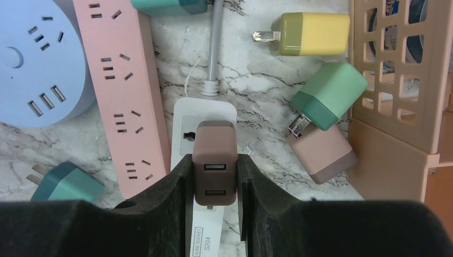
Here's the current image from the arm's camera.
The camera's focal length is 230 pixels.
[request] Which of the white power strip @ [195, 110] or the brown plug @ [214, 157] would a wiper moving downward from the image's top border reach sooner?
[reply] the white power strip
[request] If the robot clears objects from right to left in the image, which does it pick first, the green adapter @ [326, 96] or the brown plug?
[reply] the green adapter
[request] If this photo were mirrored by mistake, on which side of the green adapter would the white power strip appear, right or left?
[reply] right
